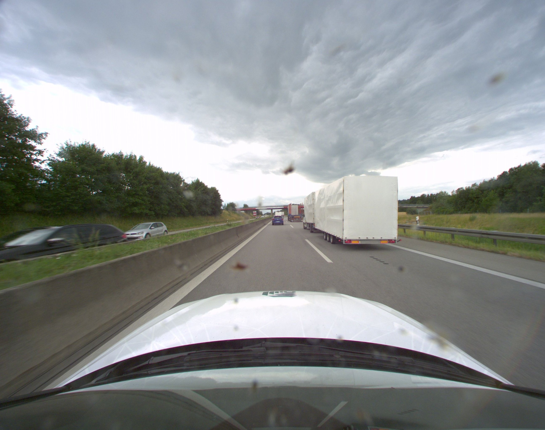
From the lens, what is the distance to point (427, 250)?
26.7ft

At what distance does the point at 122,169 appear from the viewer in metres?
28.7

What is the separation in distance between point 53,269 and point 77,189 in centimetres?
2631

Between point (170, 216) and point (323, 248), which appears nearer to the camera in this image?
point (323, 248)

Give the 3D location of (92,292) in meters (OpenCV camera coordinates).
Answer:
(-2.54, 1.07, 2.82)

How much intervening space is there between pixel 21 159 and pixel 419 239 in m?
31.8

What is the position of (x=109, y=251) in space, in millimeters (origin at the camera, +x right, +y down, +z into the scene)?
(-3551, 796, 4340)

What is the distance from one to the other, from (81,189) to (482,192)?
98331 millimetres

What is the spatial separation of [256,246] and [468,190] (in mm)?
92747

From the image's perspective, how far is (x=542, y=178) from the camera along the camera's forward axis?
48.7 meters

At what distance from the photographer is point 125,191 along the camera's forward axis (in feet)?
98.1

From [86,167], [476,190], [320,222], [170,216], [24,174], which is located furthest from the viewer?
[476,190]

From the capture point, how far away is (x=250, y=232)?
53.5 ft

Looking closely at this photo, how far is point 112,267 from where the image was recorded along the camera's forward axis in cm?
318

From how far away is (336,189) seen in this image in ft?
30.0

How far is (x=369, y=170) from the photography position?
282 inches

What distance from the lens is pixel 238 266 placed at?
239 inches

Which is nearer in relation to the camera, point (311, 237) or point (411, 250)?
point (411, 250)

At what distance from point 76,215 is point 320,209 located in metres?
28.5

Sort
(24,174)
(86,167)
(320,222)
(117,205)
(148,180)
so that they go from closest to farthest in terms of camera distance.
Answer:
1. (320,222)
2. (24,174)
3. (86,167)
4. (117,205)
5. (148,180)

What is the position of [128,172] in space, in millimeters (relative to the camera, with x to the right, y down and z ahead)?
(-21575, -6045, 29840)

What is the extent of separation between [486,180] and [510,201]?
16.7 metres

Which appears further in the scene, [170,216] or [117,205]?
[170,216]
